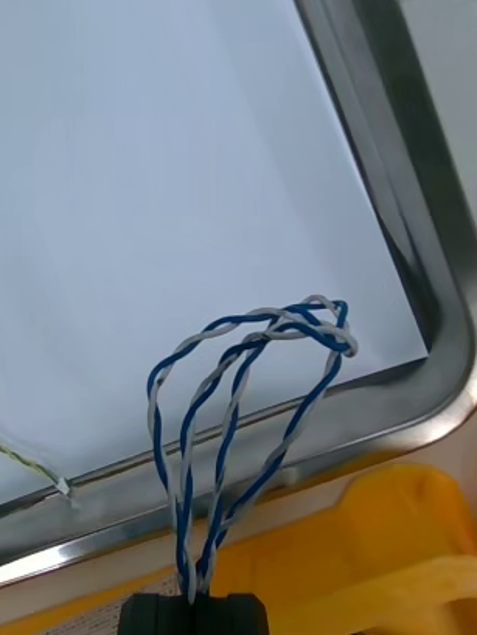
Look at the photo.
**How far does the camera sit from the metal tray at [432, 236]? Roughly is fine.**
It's roughly 193 millimetres from the lens.

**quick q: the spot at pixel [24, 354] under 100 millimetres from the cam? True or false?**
false

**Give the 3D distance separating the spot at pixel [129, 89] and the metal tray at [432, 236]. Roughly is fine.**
Around 110 millimetres.

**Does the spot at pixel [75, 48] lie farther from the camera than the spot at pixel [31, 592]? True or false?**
false

